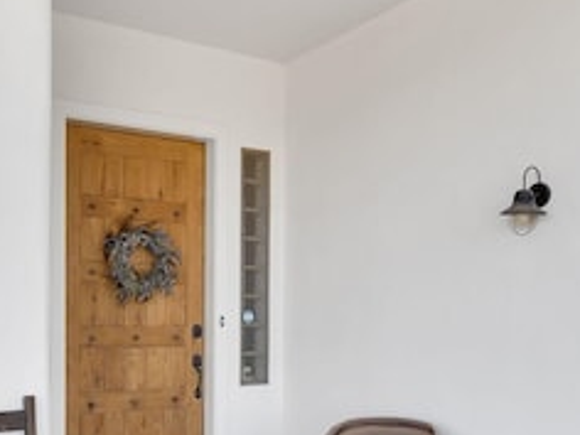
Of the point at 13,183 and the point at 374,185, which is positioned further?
the point at 374,185

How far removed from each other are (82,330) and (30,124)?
181 centimetres

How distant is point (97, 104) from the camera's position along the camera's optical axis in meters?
4.09

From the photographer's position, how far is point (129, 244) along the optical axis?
13.5 ft

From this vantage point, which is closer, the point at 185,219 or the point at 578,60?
the point at 578,60

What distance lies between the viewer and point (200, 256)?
14.7 feet

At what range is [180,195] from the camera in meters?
4.46

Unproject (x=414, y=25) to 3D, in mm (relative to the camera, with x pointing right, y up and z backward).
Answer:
(643, 998, -3995)

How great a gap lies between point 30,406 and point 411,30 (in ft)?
9.30

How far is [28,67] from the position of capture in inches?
99.4

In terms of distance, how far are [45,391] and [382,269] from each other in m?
2.14

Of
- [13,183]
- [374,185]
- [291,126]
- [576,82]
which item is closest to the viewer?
[13,183]

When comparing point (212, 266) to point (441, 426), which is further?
point (212, 266)

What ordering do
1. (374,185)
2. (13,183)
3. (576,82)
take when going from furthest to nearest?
1. (374,185)
2. (576,82)
3. (13,183)

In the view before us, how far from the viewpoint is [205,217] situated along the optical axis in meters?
4.51

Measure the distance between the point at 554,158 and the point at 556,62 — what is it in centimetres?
41

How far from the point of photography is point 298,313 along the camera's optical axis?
15.0ft

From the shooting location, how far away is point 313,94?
4.66m

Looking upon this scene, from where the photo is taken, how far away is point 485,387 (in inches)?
131

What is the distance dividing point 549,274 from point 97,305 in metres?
2.48

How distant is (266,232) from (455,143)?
154cm

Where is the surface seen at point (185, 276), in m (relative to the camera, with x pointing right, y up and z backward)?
(-0.69, -0.40, -4.40)

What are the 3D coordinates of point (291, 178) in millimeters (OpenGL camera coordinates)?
(-12, 239, -4785)
